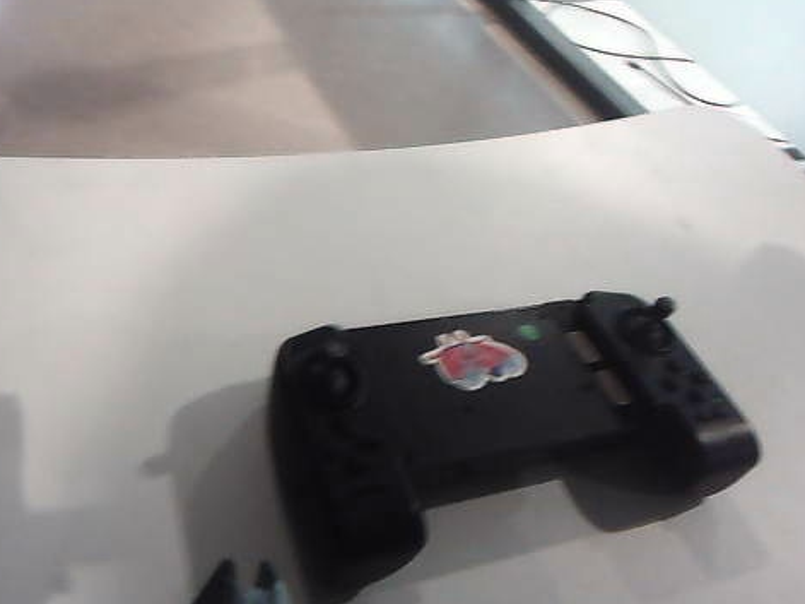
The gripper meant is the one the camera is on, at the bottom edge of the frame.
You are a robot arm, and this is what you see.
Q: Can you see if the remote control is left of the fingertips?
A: Nope
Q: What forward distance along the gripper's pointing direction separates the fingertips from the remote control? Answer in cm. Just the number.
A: 21.8
